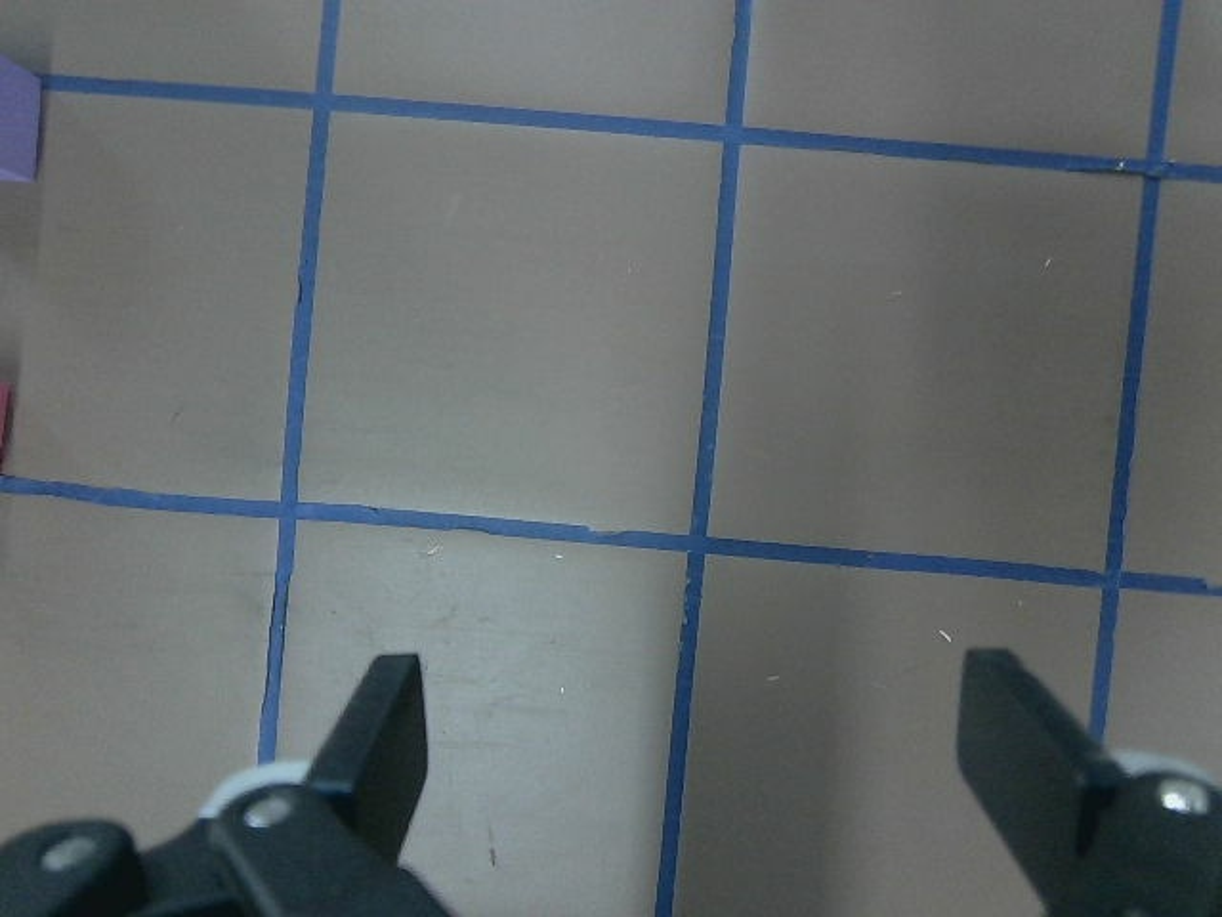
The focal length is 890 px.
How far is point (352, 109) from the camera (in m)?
0.517
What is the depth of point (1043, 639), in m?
0.516
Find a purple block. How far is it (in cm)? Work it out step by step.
Position in the image: (20, 85)
Opposite edges: (20, 67), (20, 180)
Apparent size = 180 - 67 = 113 px
True size ≈ 6.2 cm
Depth = focal length × true size / apparent size = 890 × 6.2 / 113 = 48.8 cm
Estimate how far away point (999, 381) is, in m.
0.514
